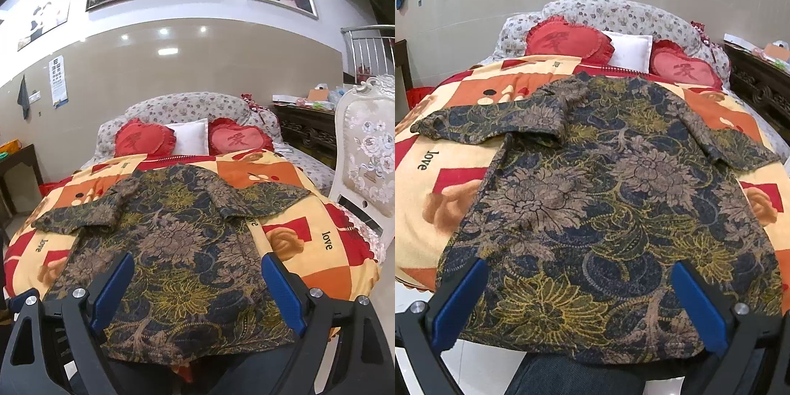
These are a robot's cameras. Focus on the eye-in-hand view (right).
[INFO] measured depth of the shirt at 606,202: 28.3 centimetres
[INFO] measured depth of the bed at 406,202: 22.4 centimetres
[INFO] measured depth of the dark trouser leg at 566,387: 14.0 centimetres
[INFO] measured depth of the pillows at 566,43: 78.8 centimetres
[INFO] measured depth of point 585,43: 77.9 centimetres
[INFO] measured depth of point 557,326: 16.8 centimetres
